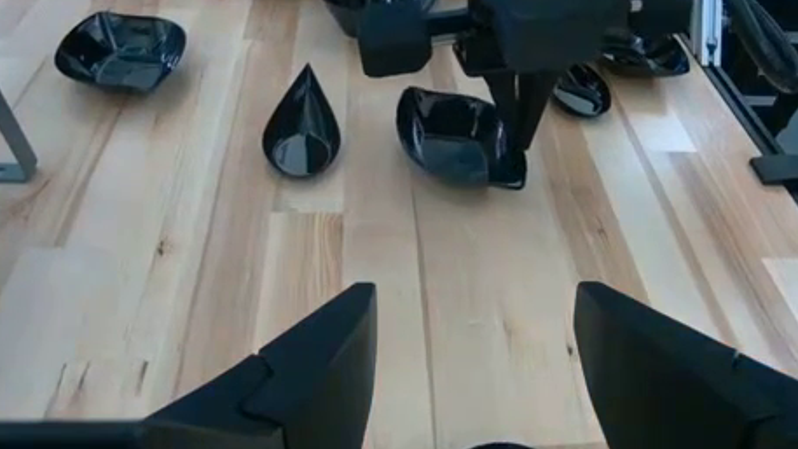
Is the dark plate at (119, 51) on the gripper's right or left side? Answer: left
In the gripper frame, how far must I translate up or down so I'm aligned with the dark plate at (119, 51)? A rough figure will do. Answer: up by 27 mm
